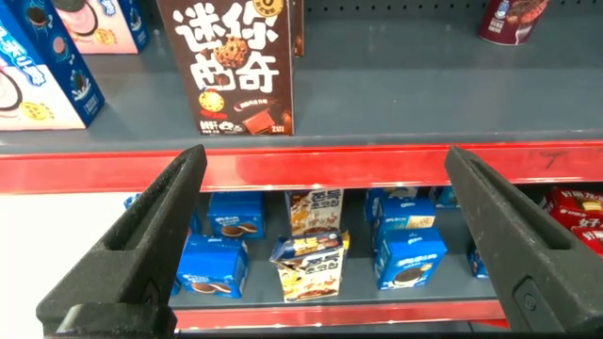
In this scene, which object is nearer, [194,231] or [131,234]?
[131,234]

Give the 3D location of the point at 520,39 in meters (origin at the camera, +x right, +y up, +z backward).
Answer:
(0.283, 0.176, -0.390)

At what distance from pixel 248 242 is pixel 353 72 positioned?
0.464 metres

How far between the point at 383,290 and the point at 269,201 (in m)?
0.325

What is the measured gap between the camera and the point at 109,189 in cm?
29.8

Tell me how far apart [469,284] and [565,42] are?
0.453m

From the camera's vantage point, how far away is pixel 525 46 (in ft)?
1.279

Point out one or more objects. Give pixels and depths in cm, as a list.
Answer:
- brown cookie box (238, 62): 25.5 cm

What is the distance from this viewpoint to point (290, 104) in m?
0.274

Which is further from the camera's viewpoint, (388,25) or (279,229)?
(279,229)

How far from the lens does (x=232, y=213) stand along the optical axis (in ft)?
2.145

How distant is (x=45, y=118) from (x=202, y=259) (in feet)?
1.232

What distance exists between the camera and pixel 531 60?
368 mm

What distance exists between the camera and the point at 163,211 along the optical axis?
3.45 inches

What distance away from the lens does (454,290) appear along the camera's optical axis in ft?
2.010

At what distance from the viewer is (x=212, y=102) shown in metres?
0.283

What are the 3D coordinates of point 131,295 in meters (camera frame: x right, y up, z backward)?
(-0.038, -0.027, -0.069)

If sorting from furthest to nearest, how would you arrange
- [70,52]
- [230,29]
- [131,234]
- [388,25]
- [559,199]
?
[559,199], [388,25], [70,52], [230,29], [131,234]
